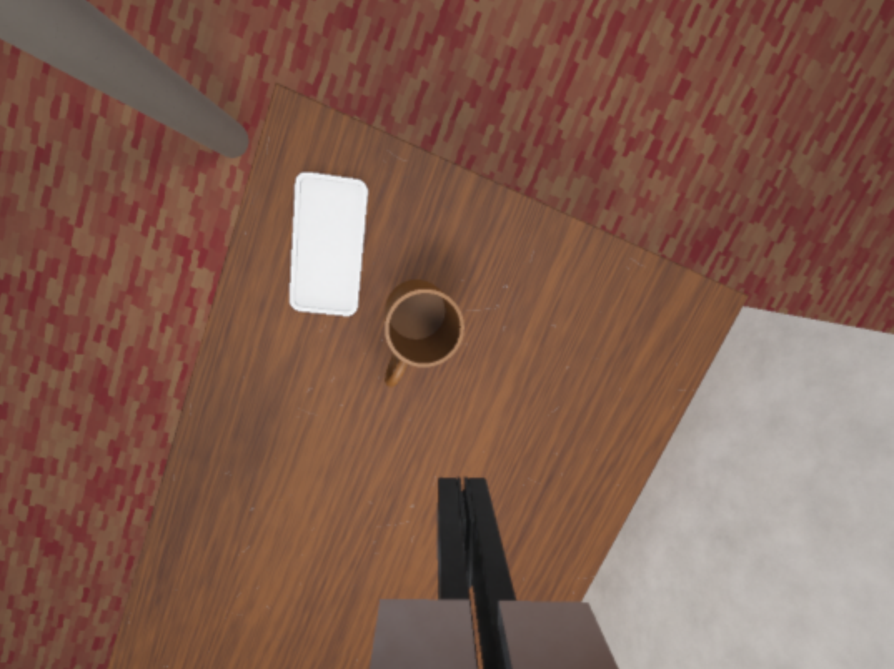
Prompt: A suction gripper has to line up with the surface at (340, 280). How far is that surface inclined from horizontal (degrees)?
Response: roughly 0°

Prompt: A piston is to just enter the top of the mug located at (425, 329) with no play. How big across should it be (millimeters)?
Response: roughly 66 mm

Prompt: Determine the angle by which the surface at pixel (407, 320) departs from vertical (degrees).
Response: roughly 90°

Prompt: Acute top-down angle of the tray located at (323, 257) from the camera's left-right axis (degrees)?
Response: roughly 82°

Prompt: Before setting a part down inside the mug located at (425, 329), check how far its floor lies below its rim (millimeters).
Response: roughly 94 mm

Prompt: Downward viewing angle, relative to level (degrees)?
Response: roughly 74°

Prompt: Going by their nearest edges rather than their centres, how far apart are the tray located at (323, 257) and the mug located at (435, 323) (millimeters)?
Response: roughly 31 mm

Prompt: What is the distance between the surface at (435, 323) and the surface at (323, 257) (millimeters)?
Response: roughly 143 mm

